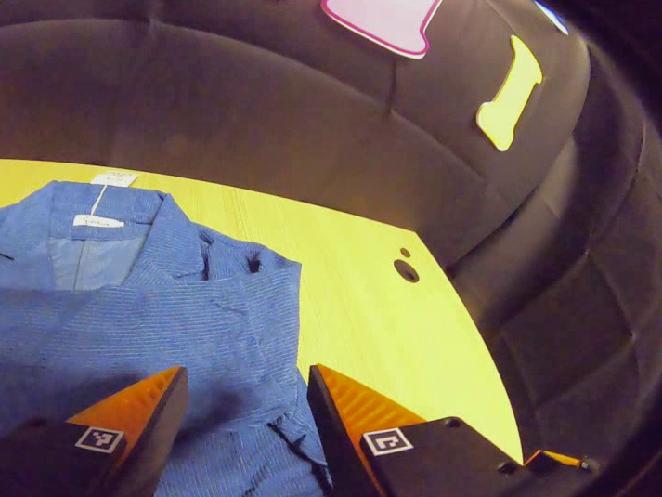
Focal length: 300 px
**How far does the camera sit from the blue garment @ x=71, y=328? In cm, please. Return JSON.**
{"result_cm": 13.7}

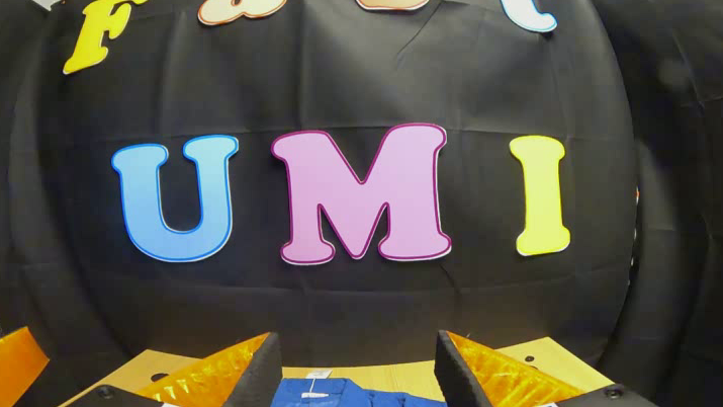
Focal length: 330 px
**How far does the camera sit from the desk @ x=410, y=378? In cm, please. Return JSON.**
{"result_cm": 62.7}

